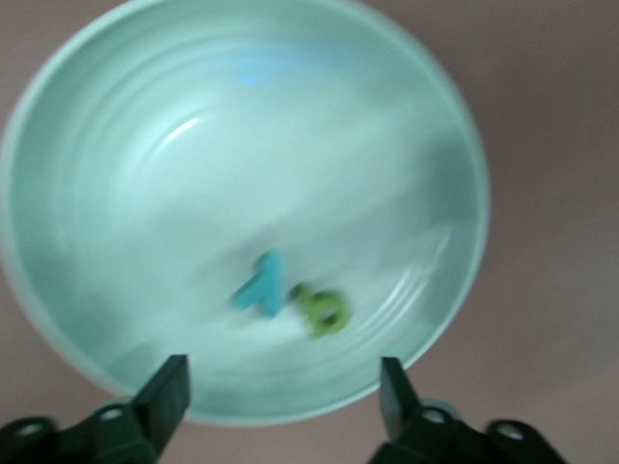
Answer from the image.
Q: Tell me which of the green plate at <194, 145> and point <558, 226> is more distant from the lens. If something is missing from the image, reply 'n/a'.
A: Point <558, 226>
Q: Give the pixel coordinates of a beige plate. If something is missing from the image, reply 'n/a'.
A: n/a
